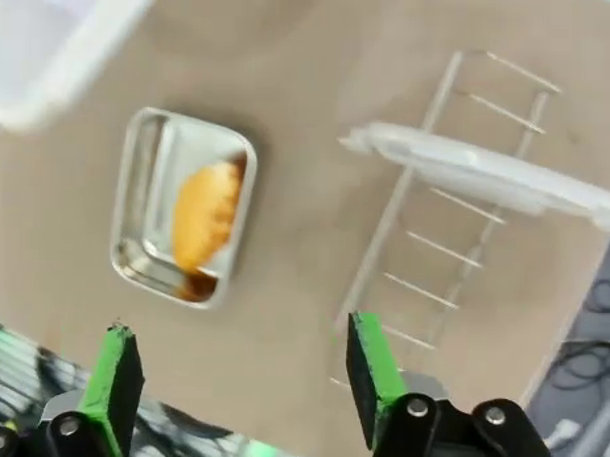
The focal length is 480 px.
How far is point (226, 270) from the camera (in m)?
0.48
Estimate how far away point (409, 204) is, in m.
0.43
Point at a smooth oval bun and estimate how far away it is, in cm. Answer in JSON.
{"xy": [206, 205], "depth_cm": 45.3}
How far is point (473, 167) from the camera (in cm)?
27.6
